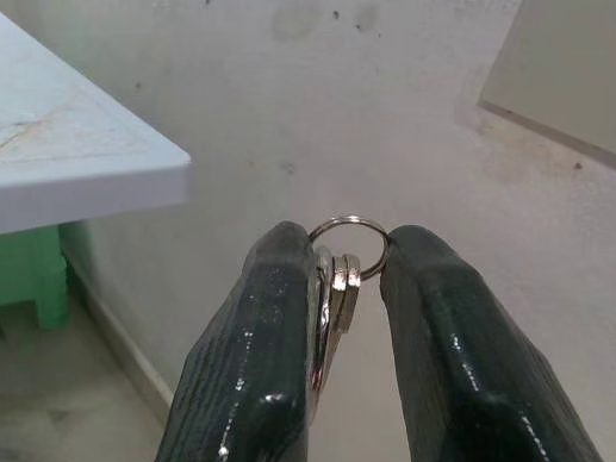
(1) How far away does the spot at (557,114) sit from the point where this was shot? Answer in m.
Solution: 0.344
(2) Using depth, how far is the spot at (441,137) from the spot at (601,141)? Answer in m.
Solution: 0.125
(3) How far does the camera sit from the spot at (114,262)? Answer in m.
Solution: 1.009
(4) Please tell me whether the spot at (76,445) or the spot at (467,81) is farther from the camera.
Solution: spot at (76,445)
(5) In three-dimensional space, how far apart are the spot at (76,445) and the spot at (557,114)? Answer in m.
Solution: 0.954
